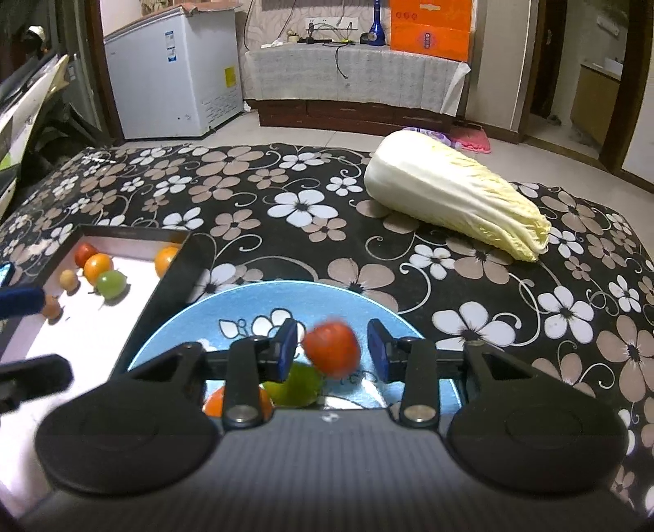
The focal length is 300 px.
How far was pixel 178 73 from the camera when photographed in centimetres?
140.0

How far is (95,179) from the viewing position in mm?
437

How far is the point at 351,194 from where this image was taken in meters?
0.36

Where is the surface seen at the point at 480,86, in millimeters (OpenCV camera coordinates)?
(947, -1057, 1568)

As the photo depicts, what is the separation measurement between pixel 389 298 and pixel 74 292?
1.066ft

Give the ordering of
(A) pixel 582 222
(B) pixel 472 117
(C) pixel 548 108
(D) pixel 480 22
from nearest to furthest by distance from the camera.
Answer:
(A) pixel 582 222 → (D) pixel 480 22 → (B) pixel 472 117 → (C) pixel 548 108

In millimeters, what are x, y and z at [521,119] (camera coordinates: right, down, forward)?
(1272, -890, 1610)

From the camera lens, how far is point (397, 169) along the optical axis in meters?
0.28

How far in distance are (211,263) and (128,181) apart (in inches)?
11.57

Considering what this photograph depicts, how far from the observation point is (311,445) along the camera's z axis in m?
0.05

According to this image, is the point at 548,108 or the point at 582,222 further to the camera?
the point at 548,108

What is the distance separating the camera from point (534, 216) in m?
0.25

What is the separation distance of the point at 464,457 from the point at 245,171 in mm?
424

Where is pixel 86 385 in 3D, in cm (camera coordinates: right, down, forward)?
(-20.0, 10.9, 16.8)

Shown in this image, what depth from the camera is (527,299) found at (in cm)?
23.6

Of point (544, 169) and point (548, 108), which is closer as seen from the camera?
point (544, 169)

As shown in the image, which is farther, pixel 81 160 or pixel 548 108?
pixel 548 108

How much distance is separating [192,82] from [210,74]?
0.18 metres

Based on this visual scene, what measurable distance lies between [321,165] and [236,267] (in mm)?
210

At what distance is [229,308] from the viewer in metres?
0.20

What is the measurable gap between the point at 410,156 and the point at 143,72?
6.621ft

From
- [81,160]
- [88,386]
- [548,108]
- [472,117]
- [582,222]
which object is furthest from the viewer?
[548,108]

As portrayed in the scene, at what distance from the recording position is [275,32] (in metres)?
1.68
